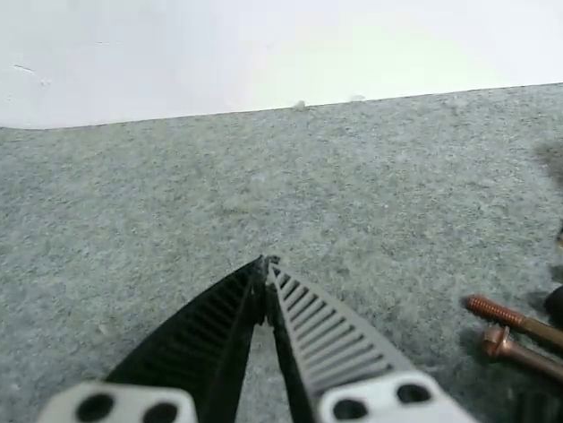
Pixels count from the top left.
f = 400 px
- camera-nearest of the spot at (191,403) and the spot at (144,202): the spot at (191,403)
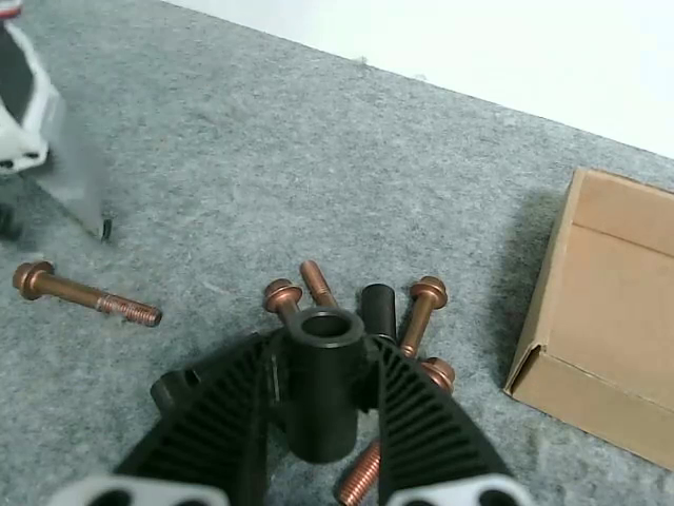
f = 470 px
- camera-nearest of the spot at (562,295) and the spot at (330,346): the spot at (330,346)
